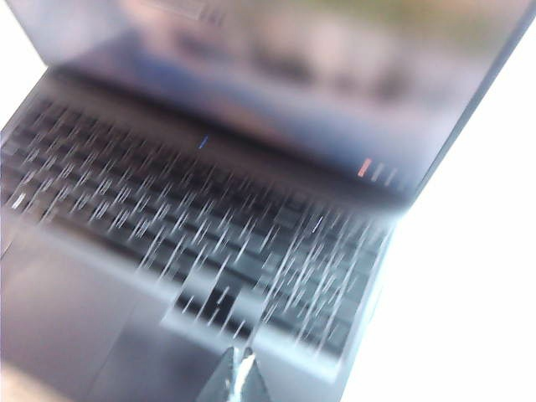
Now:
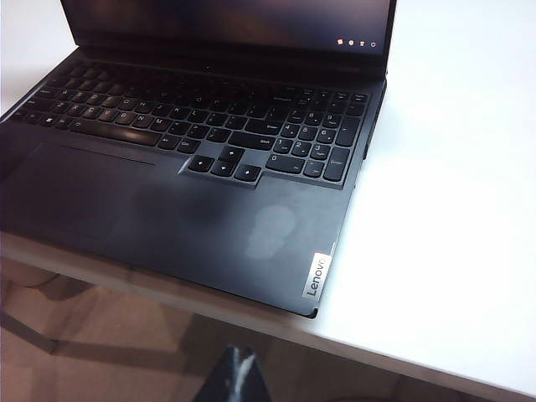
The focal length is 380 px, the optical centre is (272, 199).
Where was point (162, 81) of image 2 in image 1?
[148, 158]
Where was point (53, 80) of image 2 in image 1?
[19, 130]
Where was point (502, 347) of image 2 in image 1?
out of view
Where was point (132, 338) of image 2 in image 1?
hidden
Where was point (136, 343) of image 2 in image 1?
hidden
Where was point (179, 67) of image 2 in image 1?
[169, 135]
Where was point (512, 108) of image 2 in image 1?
out of view
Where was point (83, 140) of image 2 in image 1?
[58, 245]
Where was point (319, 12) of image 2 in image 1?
[343, 136]
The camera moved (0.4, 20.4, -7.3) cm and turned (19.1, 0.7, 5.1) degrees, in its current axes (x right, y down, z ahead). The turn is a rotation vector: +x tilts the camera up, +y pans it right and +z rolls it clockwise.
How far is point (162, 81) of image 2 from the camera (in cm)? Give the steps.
In image 1: (148, 158)
Lens distortion: small
With the camera's turn undone = (148, 158) rotated by (-19.1, -0.7, -5.1) degrees = (142, 298)
Disparity in y = 298 - 81 = 217 px
Pixels from centre = 298 - 199 = 99 px
Depth = (focal length * move down - pixels from centre * move ahead) / disparity = (380 * 20.4 - 99 * (-7.3)) / 217 = (7752 - (-722.7)) / 217 = 8474.7 / 217 = 39.1 cm
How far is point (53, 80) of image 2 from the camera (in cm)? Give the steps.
In image 1: (19, 130)
Lens distortion: small
With the camera's turn undone = (19, 130) rotated by (-19.1, -0.7, -5.1) degrees = (11, 281)
Disparity in y = 281 - 80 = 201 px
Pixels from centre = 281 - 199 = 82 px
Depth = (focal length * move down - pixels from centre * move ahead) / disparity = (380 * 20.4 - 82 * (-7.3)) / 201 = (7752 - (-598.6)) / 201 = 8350.6 / 201 = 41.5 cm
